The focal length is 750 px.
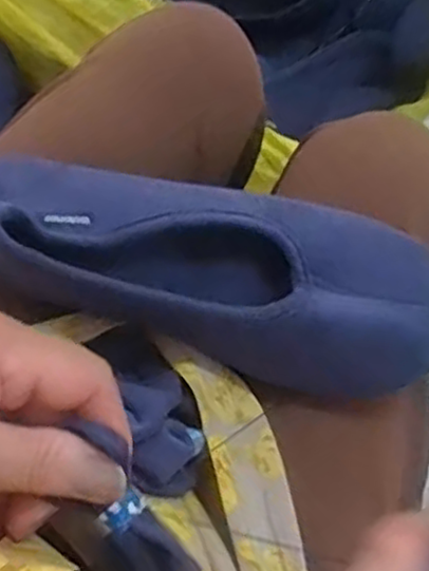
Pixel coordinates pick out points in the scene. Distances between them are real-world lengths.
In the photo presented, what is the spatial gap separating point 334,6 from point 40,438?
774 mm

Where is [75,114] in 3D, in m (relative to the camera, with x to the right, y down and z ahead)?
(-0.082, -0.101, 0.444)

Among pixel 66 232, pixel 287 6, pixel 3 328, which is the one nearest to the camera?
pixel 3 328

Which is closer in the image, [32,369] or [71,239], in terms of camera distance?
[32,369]

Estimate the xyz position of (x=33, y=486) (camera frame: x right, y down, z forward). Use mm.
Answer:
(-62, 69, 255)

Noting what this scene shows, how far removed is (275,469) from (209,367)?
0.061 m

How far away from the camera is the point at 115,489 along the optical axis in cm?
25.9

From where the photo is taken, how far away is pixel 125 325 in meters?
0.390

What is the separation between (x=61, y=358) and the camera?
0.849 ft

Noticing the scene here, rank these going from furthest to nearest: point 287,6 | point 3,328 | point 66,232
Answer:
1. point 287,6
2. point 66,232
3. point 3,328

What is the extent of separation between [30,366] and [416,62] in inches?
27.65

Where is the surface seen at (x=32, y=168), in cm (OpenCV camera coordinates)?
(-9.3, -6.0, 38.0)

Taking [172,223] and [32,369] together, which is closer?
[32,369]

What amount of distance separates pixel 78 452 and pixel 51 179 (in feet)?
0.540

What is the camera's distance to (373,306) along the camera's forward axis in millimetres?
366

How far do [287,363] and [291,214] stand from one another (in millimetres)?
76

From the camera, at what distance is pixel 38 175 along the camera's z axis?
1.233 feet

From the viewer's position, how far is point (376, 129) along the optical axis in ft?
1.526

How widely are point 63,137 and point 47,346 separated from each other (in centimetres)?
22.2

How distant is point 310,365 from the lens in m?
0.377

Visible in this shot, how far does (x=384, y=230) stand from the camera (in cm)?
39.4

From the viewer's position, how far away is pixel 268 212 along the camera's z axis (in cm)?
38.5
